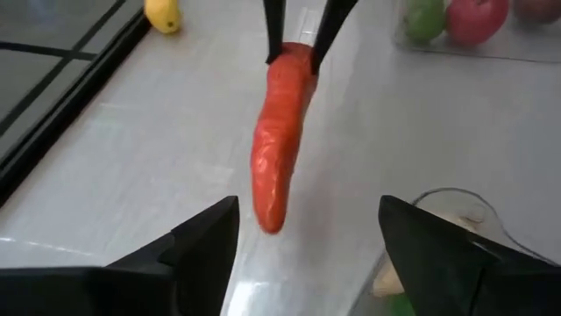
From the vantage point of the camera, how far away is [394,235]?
0.094m

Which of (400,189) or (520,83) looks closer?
(400,189)

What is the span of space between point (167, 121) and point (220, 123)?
0.066 metres

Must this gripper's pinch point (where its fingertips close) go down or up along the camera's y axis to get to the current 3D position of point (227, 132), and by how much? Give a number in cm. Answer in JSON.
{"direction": "up", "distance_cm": 5.2}

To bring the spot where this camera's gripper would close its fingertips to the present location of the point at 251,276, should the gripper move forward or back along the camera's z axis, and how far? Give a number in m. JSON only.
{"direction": "forward", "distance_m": 0.138}

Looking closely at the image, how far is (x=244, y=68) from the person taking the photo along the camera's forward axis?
393 millimetres

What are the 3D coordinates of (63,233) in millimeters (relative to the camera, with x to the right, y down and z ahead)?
(-215, 71, 274)

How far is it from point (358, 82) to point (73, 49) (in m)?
2.159

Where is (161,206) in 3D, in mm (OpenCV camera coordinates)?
(-123, 46, 286)

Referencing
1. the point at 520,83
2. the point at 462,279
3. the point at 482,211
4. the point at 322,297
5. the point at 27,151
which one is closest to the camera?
the point at 462,279

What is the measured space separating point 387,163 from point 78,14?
2622 millimetres

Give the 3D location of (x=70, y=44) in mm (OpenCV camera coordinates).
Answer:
(-1411, -771, 1860)

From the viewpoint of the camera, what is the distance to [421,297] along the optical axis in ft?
0.262

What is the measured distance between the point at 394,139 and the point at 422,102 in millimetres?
71

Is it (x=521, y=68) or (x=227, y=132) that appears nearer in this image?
(x=227, y=132)

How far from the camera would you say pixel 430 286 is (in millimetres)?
75

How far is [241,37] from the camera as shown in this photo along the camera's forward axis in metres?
0.430

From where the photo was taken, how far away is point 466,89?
1.169ft

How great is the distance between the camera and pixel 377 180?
0.293 metres

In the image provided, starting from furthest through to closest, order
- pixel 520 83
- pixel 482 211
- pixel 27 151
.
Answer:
pixel 520 83 > pixel 27 151 > pixel 482 211

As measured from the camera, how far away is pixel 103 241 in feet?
0.881

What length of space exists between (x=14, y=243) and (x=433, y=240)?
0.363 metres

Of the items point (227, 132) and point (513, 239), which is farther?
point (227, 132)

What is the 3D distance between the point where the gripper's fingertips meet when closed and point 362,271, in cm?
16.7

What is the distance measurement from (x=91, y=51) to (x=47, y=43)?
0.352 metres

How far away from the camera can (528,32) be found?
375mm

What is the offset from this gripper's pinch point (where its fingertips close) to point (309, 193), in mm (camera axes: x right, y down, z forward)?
(17, 14, 178)
